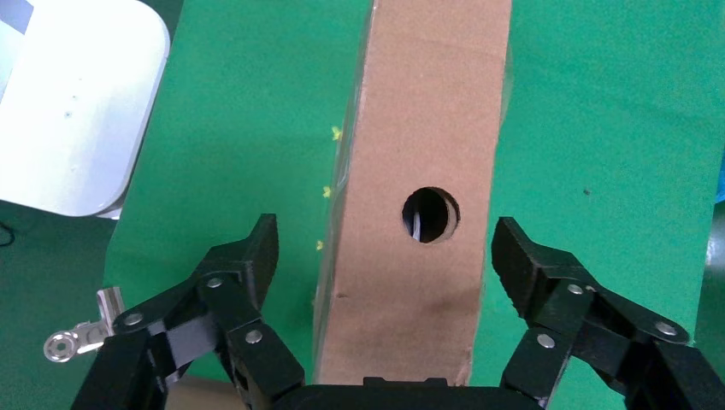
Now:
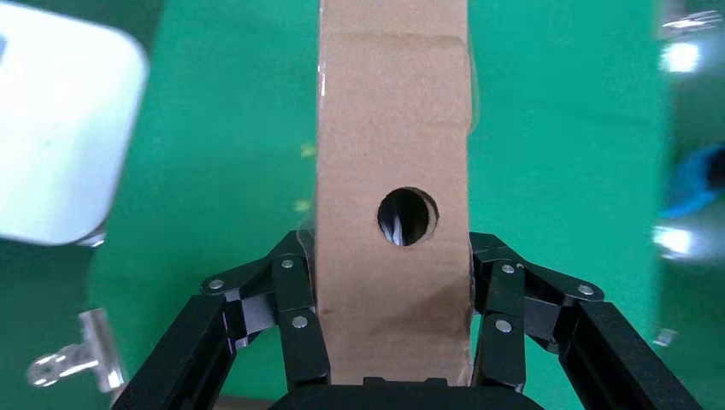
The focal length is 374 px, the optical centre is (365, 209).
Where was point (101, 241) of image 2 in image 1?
[118, 217]
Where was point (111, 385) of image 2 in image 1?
hidden
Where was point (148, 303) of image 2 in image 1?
[163, 285]
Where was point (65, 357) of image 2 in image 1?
[78, 335]
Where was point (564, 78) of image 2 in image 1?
[618, 69]
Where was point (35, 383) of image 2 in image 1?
[52, 358]
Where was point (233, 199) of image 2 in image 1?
[255, 182]
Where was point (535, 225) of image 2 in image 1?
[574, 227]
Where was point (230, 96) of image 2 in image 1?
[257, 72]
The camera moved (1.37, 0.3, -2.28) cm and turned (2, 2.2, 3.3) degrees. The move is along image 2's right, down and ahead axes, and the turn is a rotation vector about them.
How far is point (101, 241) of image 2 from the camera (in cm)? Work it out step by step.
In image 1: (118, 217)
Lens distortion: small
Corrected for the turn = (118, 217) rotated by (-2, -2.2, -3.3) degrees = (98, 246)
Disparity in y = 246 - 241 = 5 px, too small to triangulate
Estimated depth ≈ 39.0 cm
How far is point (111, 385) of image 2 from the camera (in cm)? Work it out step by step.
In image 1: hidden, so can't triangulate
Estimated depth ≈ 36.6 cm
